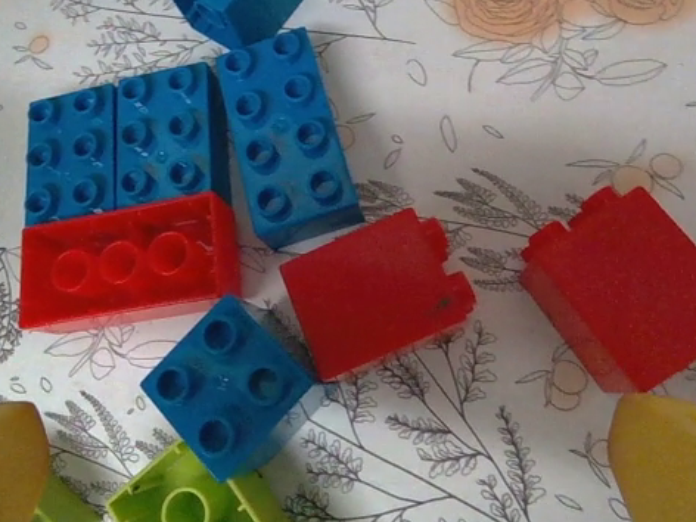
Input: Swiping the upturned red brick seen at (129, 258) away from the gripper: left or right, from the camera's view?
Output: left
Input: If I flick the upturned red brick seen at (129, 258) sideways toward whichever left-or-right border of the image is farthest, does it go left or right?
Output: right
